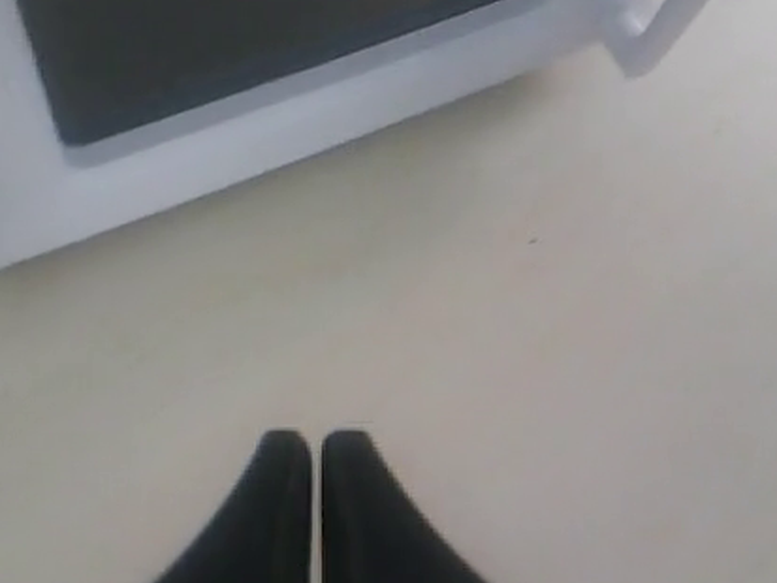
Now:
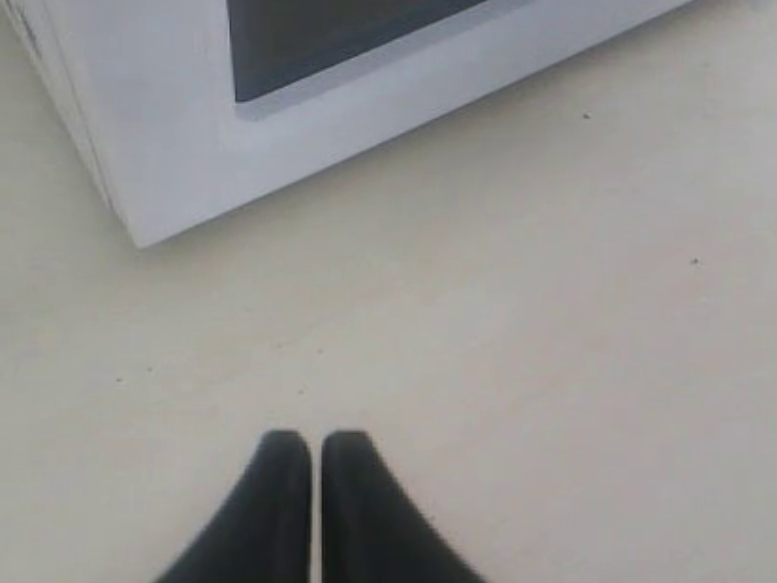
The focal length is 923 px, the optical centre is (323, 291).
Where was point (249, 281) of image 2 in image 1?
[96, 305]
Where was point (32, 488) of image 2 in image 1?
out of view
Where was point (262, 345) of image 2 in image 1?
[116, 372]
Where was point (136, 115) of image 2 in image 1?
out of view
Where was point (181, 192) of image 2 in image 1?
[13, 229]
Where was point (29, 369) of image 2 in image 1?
out of view
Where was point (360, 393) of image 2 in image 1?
[219, 412]
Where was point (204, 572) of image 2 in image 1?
on the gripper
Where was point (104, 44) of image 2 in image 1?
out of view
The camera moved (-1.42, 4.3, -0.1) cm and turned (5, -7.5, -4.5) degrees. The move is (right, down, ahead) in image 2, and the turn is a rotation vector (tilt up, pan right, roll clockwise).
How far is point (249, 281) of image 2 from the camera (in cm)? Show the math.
Same point in image 1: (96, 305)
Lens distortion: small
With the camera's turn undone = (96, 305) rotated by (-5, 7.5, 4.5) degrees = (217, 372)
Parallax in y = 372 - 281 = 91 px
Pixels from centre = 372 - 291 = 81 px
Depth = (focal length × move down - pixels from centre × move ahead) / parallax = (923 × 4.3 - 81 × (-0.1)) / 91 = (3968.9 - (-8.1)) / 91 = 3977 / 91 = 43.7 cm
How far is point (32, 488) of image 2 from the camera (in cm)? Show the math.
Same point in image 1: out of view, so can't triangulate
Depth by eye ≈ 39.1 cm
